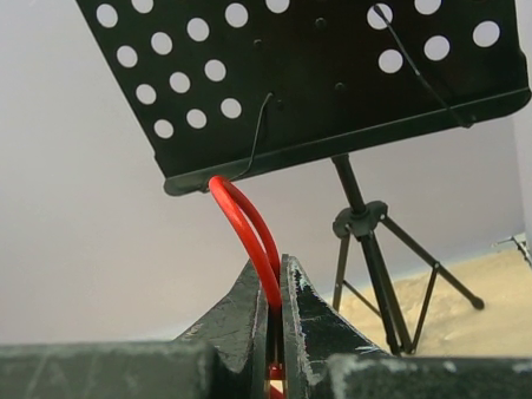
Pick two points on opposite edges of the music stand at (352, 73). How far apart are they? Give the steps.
True size ≈ 41.3 cm
Edges: (113, 73), (526, 73)
Apparent size = 526 − 113 = 413 px
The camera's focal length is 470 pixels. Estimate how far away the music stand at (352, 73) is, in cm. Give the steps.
Distance = focal length × true size / apparent size = 470 × 41.3 / 413 = 47.0 cm
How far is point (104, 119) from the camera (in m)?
0.77
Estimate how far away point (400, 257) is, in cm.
91.0
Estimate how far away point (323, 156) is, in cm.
49.1
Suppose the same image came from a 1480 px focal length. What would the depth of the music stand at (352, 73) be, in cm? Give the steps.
Distance = focal length × true size / apparent size = 1480 × 41.3 / 413 = 148.0 cm
